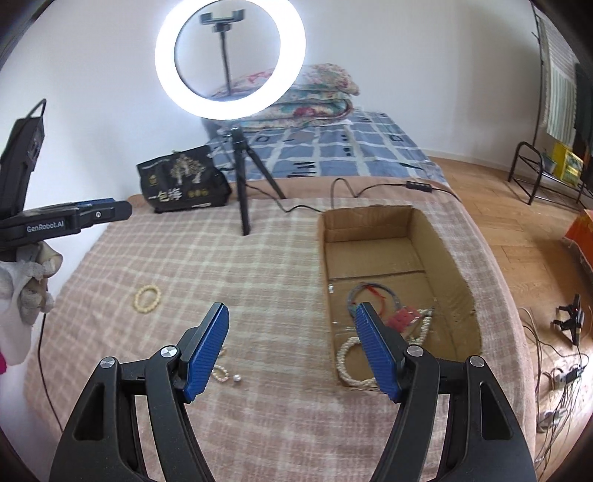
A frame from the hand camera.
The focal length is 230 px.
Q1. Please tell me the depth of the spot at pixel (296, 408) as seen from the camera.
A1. 20.3 cm

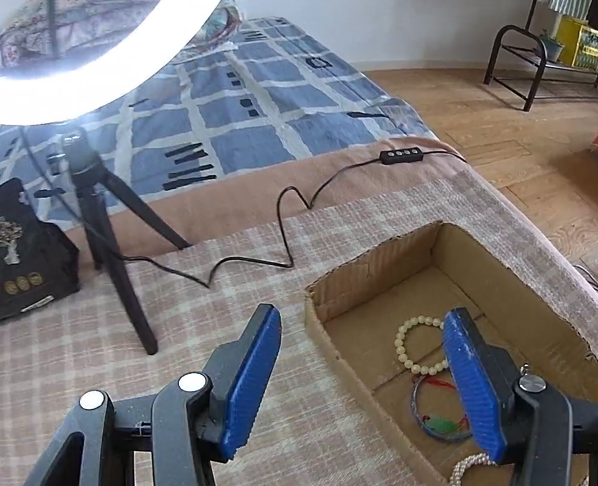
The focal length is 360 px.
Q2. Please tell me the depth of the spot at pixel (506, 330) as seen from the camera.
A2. 29.7 cm

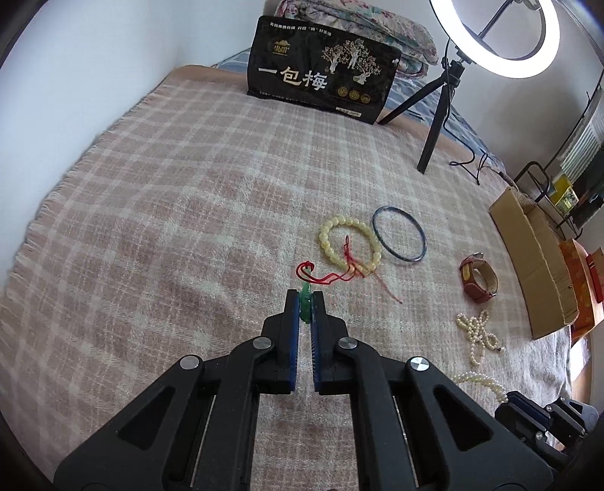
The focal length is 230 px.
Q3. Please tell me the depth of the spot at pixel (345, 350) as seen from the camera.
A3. 7.5 cm

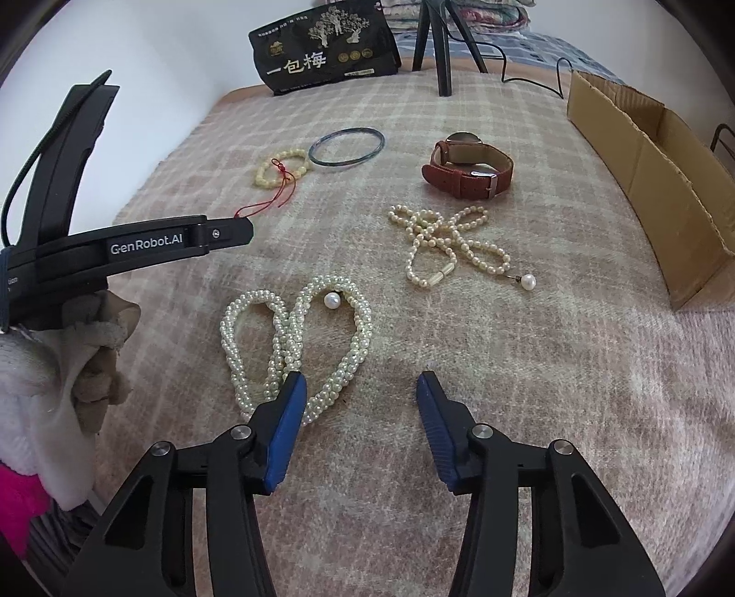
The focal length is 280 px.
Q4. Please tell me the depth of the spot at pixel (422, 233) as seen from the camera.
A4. 15.5 cm

